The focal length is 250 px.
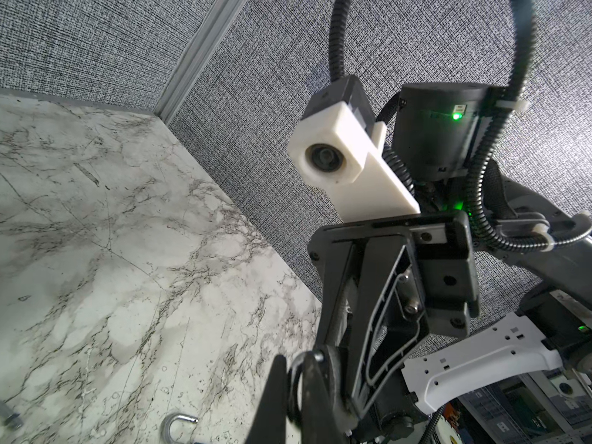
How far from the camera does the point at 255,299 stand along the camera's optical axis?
48.6 cm

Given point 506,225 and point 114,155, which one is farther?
point 114,155

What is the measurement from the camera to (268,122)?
655 mm

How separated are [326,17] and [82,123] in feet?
1.769

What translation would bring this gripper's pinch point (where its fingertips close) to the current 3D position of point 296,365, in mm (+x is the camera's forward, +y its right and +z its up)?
(-6, 2, 6)

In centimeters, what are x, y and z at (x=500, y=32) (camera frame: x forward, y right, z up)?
(51.5, 41.1, 35.7)

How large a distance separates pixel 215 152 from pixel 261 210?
201 mm

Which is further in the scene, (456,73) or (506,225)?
(456,73)

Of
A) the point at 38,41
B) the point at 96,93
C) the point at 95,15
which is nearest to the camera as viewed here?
the point at 38,41

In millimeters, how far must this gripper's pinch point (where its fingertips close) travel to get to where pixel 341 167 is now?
90

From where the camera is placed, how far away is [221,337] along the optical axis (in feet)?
1.233

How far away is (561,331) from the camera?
12.64 inches

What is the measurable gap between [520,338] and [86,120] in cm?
77.2

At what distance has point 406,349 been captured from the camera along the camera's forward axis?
0.459 ft

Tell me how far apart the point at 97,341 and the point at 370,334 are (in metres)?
0.295

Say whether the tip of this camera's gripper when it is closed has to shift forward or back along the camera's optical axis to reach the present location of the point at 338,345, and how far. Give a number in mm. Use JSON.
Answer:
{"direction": "forward", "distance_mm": 36}

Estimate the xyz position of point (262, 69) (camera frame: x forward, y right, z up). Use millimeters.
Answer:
(626, -82, 354)

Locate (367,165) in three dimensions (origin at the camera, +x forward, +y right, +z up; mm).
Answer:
(134, 39, 28)

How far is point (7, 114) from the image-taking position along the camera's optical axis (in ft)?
1.132

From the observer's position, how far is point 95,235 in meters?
0.329

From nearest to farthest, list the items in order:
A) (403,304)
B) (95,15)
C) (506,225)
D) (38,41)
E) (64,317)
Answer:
(403,304) < (506,225) < (64,317) < (38,41) < (95,15)

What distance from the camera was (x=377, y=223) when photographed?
16.3cm

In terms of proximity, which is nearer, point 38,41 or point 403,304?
point 403,304

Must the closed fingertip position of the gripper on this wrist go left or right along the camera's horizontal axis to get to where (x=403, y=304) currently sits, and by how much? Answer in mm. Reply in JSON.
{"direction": "right", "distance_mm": 66}

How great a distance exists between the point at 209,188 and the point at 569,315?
664 mm

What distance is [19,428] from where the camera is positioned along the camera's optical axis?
0.188 meters

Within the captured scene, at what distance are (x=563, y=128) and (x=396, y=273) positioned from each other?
2.213ft
